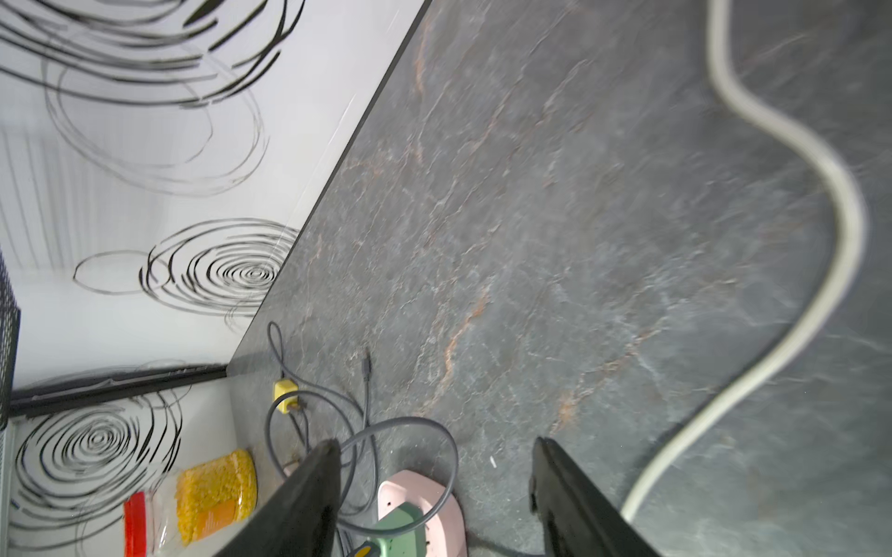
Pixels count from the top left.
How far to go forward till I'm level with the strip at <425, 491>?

11.7 centimetres along the approach axis.

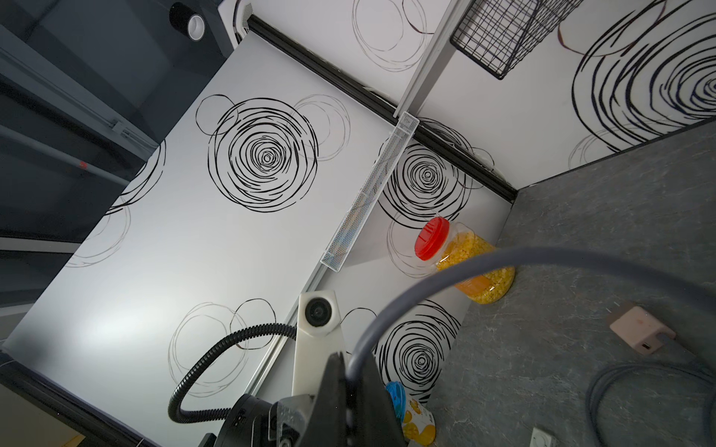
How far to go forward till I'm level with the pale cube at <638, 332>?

15.4 centimetres along the approach axis.

